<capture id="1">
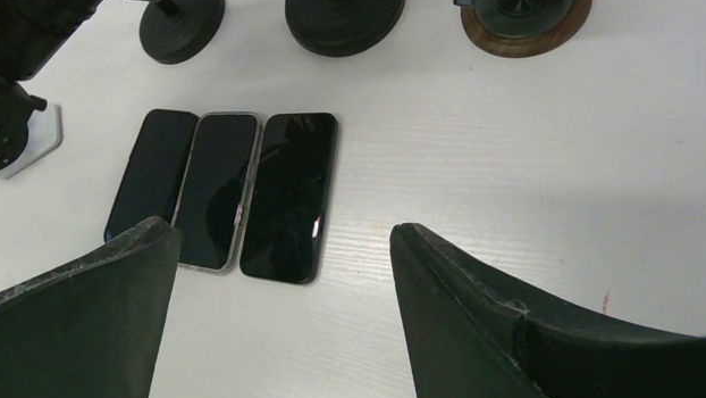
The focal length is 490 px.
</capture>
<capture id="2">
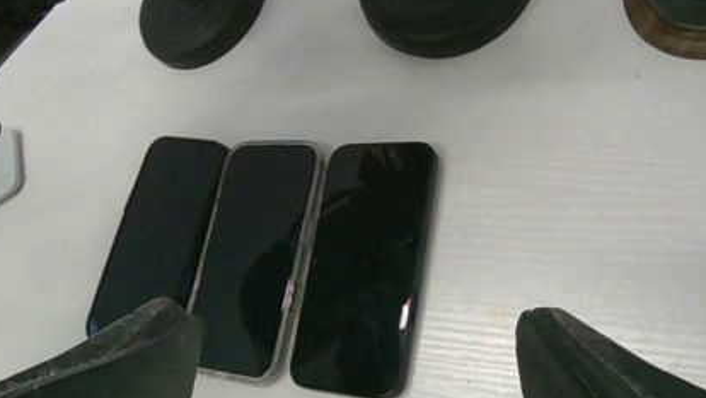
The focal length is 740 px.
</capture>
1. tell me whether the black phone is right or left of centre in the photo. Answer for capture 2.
left
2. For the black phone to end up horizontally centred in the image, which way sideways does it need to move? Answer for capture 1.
right
